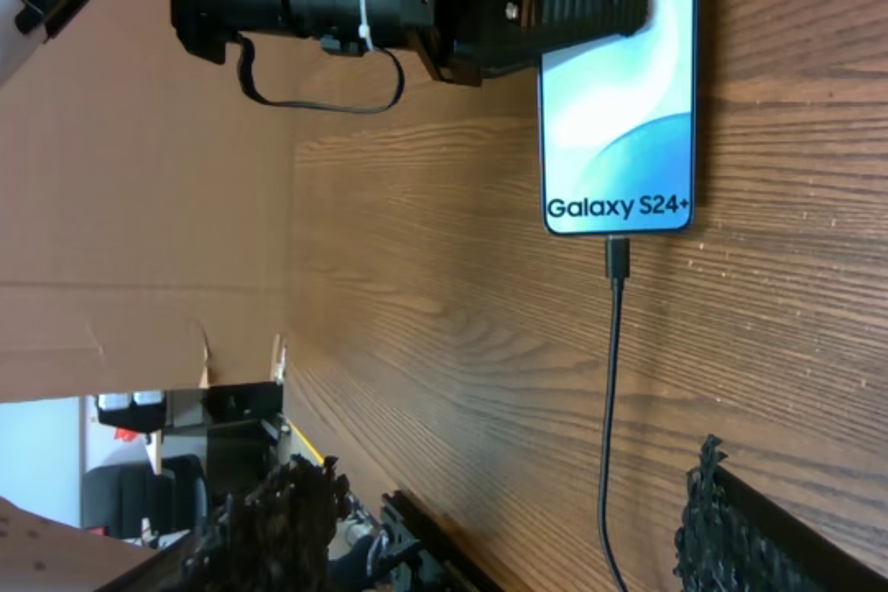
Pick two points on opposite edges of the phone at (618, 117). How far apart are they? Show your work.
Real size ≈ 9.2 cm
Edges: (618, 36), (618, 232)
Apparent size = 232 - 36 = 196 px
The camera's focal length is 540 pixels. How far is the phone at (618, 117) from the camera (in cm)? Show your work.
Distance = focal length × real size / apparent size = 540 × 9.2 / 196 = 25.3 cm
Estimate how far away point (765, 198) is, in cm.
25.6
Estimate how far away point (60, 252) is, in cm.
65.3
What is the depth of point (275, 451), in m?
3.354
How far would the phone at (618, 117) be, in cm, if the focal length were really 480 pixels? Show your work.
Distance = focal length × real size / apparent size = 480 × 9.2 / 196 = 22.5 cm
